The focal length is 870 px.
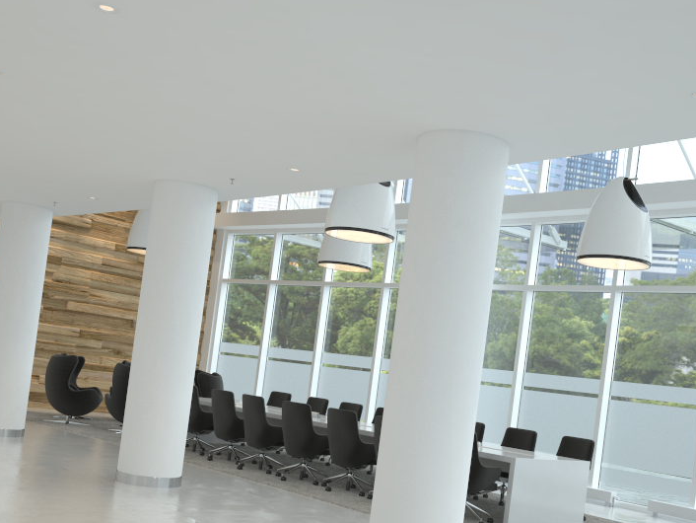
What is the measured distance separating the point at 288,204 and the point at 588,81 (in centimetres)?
1416

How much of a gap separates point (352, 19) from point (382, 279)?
39.4 ft

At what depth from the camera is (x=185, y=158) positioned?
315 inches

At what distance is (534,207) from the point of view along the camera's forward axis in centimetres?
1385

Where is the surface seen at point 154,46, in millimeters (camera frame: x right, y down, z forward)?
(-1128, -1237, 5284)

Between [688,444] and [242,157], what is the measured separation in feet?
25.3

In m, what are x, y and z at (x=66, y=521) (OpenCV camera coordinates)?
(-2.11, 1.94, 6.39)

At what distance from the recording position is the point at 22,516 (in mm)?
6369

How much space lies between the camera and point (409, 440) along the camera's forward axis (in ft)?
19.1

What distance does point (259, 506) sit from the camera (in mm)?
8214

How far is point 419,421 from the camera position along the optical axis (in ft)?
19.1

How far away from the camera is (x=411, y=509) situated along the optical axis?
5.74 meters

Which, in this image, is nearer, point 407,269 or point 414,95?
point 414,95

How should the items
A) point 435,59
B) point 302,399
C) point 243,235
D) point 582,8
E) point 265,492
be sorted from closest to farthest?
point 582,8 → point 435,59 → point 265,492 → point 302,399 → point 243,235

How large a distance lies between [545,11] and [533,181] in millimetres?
10725

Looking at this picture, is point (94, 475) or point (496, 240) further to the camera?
point (94, 475)

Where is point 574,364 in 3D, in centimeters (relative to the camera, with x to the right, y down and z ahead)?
(349, 159, 1338)

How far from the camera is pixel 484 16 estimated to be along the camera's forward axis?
4.28 m

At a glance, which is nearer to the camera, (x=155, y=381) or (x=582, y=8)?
(x=582, y=8)

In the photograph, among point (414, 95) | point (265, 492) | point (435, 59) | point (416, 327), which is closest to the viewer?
point (435, 59)

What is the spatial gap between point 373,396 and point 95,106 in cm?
1040

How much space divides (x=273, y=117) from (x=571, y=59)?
2415 millimetres

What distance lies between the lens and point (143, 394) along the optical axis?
8.72 m
